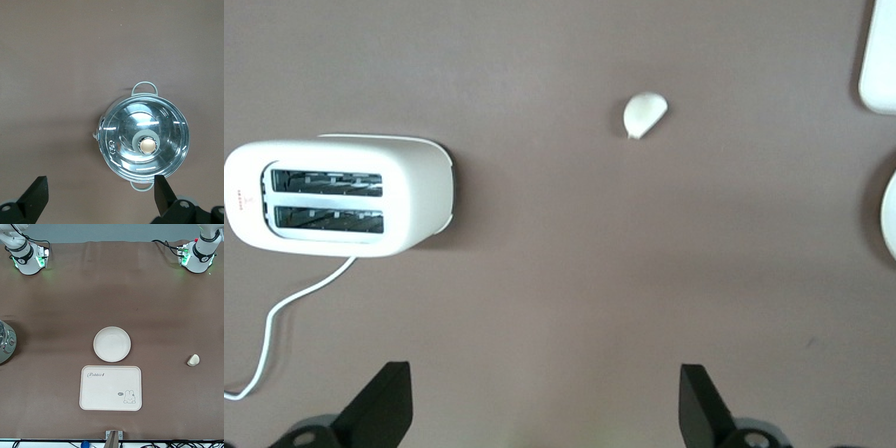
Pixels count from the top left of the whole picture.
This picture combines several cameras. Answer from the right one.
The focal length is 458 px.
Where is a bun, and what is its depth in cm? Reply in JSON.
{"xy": [646, 116], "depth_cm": 61.0}
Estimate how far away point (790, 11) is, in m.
0.587
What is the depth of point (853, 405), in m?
0.684
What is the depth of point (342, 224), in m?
0.528
